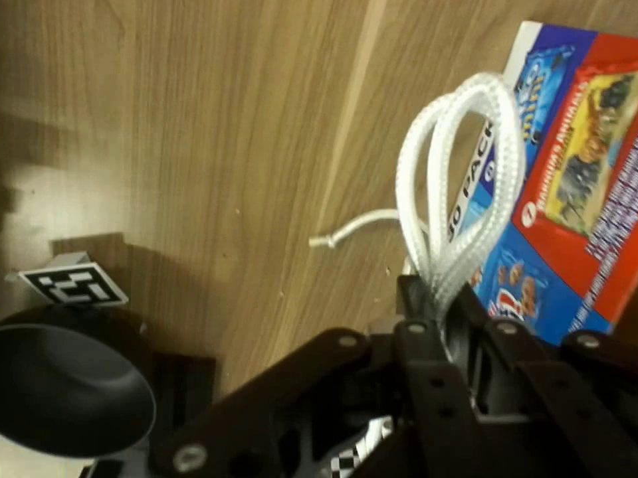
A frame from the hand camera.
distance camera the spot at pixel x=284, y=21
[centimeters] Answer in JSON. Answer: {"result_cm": 35.9}
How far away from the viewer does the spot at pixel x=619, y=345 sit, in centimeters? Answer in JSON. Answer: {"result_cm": 11.6}
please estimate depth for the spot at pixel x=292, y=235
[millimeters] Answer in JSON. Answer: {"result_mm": 445}
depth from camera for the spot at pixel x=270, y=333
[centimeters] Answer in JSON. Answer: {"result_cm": 49.9}
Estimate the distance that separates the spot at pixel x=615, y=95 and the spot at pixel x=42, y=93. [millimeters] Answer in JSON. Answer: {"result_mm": 387}
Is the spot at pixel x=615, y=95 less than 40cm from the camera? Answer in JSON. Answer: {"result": true}
